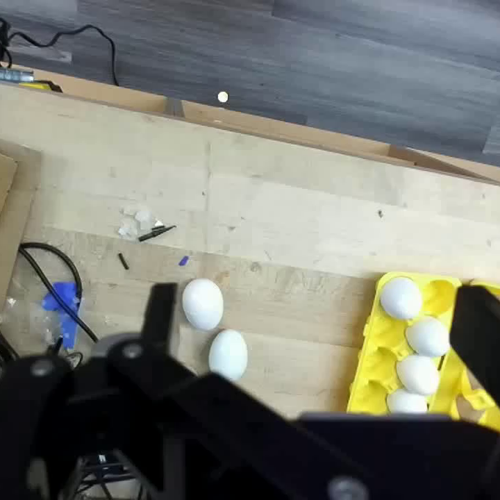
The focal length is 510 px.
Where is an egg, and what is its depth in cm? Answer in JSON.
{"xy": [201, 296], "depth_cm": 55.3}
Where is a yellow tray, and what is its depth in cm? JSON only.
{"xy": [387, 349], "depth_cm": 61.5}
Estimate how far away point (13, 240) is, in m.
0.53
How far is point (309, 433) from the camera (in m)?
0.08
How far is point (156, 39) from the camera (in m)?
1.36
